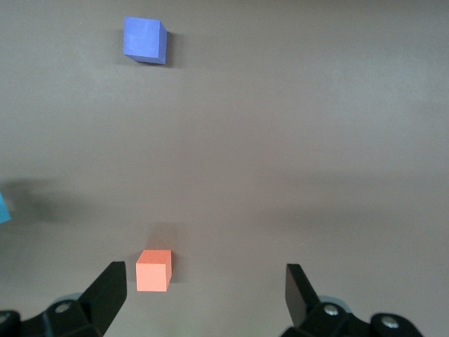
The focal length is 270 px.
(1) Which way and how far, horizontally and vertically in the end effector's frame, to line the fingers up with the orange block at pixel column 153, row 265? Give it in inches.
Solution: Shift 5.2 inches left and 6.9 inches down.
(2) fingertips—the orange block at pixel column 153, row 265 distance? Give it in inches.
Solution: 16.7 inches.
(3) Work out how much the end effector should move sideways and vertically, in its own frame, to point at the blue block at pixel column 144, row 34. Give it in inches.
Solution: You'd move 4.9 inches left and 9.8 inches up.
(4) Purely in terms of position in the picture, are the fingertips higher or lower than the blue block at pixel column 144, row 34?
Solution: In the picture, the fingertips appear lower than the blue block at pixel column 144, row 34.
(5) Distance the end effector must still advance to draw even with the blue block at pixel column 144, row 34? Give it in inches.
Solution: Around 12.5 inches forward.
